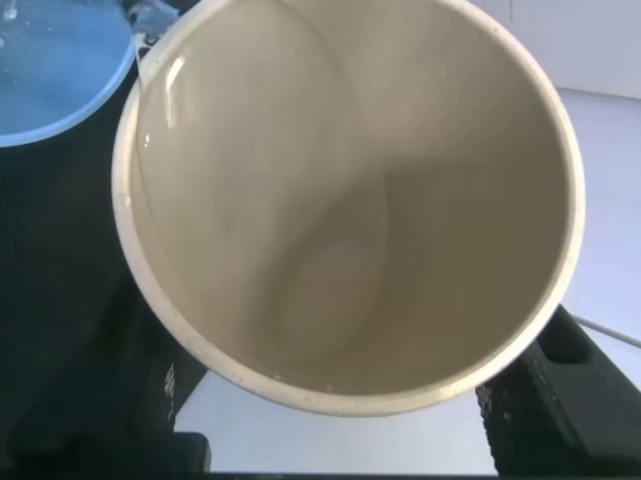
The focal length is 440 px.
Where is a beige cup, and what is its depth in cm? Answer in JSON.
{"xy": [347, 200], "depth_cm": 12.7}
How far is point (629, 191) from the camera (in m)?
0.365
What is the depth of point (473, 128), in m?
0.097
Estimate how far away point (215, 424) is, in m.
0.338
